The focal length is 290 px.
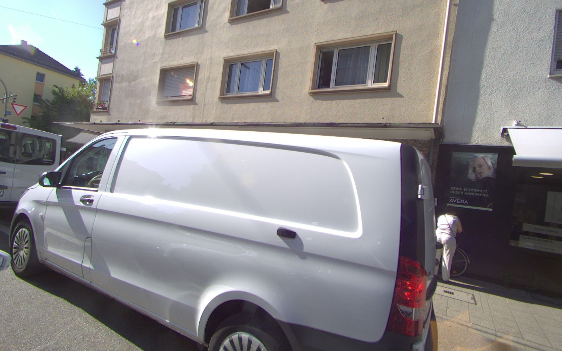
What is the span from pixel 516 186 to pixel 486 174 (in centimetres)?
56

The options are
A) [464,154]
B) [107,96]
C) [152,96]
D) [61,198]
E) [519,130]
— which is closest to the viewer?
[61,198]

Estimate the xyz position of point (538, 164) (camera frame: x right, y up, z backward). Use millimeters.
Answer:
(3907, 279, -4403)

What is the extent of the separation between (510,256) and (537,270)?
48 centimetres

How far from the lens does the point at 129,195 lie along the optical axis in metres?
2.60

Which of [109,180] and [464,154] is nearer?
[109,180]

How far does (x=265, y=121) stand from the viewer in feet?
30.7

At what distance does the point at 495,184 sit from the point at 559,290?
2.16 metres

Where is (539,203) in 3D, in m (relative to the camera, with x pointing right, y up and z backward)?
(11.20, -0.84, -12.58)

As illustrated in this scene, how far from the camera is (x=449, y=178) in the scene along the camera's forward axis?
21.6ft

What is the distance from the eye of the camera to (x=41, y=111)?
38542mm

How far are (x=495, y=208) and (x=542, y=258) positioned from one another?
1.18 meters

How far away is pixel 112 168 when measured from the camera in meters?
2.83

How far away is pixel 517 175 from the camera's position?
596 centimetres

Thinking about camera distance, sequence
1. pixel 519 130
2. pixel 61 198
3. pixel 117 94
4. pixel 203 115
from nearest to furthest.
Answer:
pixel 61 198 → pixel 519 130 → pixel 203 115 → pixel 117 94

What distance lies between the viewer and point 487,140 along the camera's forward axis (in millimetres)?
6299

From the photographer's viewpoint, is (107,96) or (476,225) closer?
(476,225)

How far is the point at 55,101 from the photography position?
34.2 metres

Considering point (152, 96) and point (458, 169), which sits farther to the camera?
point (152, 96)

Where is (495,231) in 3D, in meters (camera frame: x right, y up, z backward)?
(4.46, -0.98, -6.04)

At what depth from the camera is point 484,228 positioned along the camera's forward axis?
6190 mm

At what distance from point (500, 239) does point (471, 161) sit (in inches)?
66.4

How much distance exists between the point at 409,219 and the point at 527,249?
6.18 meters
